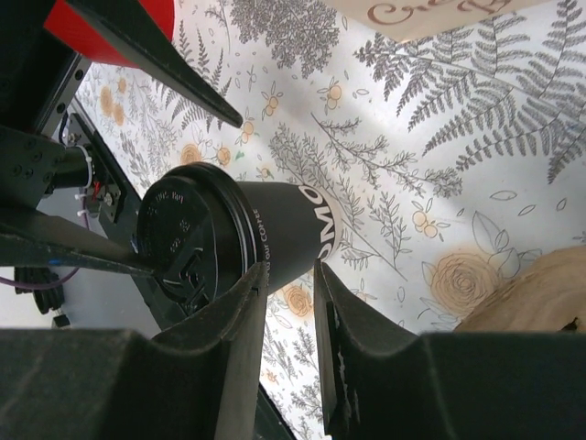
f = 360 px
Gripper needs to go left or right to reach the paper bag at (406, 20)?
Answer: Right
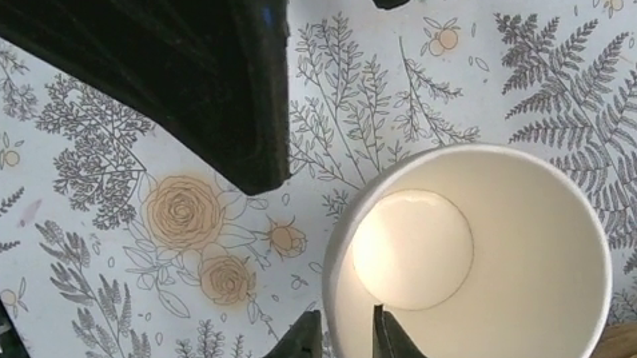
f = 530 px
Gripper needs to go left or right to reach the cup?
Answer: Right
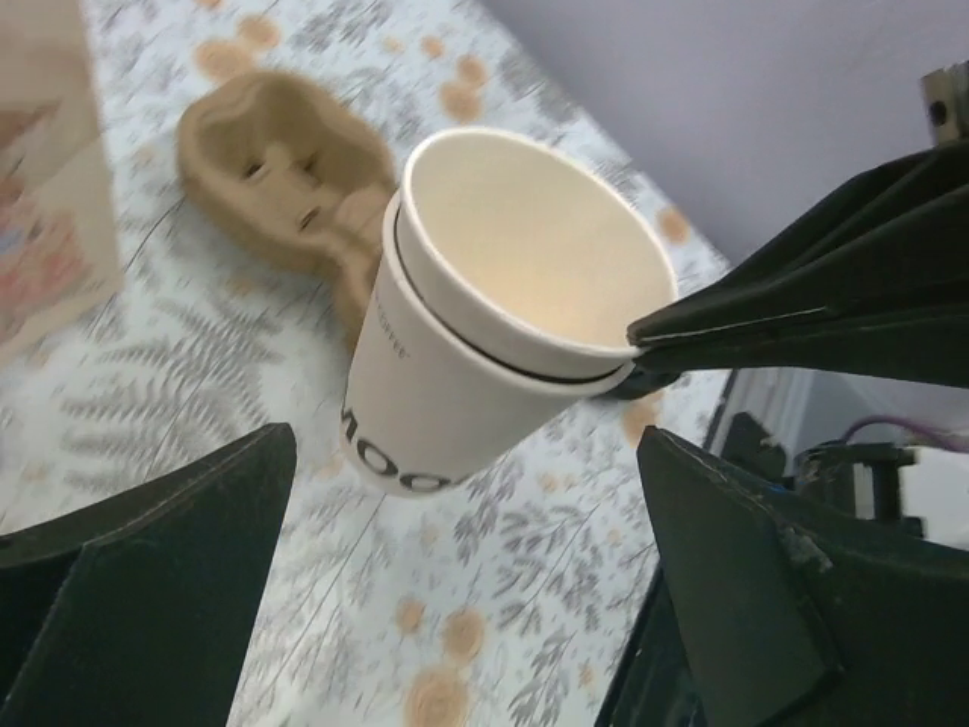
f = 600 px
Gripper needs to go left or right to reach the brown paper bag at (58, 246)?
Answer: Left
